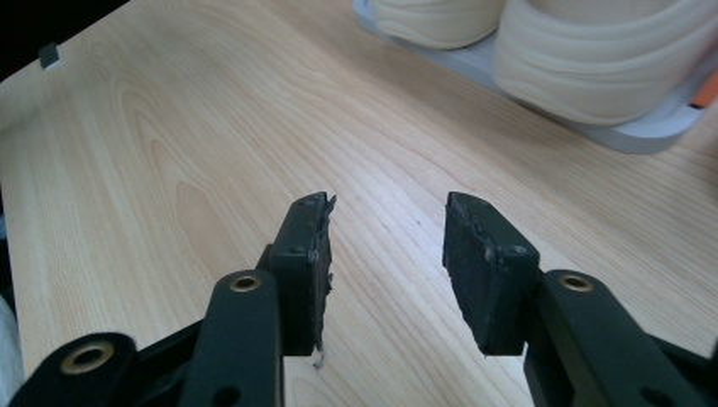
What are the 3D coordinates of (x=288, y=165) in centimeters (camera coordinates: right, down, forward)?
(-4.5, -2.4, 23.8)

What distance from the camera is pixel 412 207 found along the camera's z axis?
20.0 centimetres

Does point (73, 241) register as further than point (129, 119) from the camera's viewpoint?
No

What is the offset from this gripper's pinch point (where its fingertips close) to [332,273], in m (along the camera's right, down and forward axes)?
(-0.022, 0.030, 0.080)

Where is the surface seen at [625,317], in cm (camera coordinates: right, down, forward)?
(4.4, 1.9, 6.0)

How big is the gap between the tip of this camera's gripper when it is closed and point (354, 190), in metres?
0.104

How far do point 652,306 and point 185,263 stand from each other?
0.768 feet

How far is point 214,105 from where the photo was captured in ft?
0.951

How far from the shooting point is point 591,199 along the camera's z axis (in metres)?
0.178

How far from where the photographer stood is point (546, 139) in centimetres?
20.1

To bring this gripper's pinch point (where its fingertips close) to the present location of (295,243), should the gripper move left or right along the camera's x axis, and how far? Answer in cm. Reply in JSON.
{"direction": "left", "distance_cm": 2.2}

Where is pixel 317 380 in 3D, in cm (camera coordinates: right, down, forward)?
(-1.9, 8.1, 16.7)

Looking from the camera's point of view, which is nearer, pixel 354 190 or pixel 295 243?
pixel 295 243

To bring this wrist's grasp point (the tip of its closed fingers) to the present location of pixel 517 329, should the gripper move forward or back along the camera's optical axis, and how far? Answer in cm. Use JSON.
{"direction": "back", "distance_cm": 3.6}

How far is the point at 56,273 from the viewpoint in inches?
9.47

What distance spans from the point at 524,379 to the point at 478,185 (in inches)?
3.72

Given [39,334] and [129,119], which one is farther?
[129,119]

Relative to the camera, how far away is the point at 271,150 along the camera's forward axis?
25.0cm

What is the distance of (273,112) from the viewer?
268mm

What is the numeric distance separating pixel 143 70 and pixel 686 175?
413 mm

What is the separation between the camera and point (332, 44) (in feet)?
0.957

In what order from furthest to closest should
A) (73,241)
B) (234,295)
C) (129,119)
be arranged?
(129,119), (73,241), (234,295)

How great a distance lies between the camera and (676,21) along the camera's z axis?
5.66 inches

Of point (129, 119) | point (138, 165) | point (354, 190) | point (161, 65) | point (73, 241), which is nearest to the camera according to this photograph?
point (354, 190)

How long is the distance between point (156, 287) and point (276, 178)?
95 millimetres

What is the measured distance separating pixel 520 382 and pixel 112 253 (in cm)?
24.5

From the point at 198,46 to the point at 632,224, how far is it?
360mm
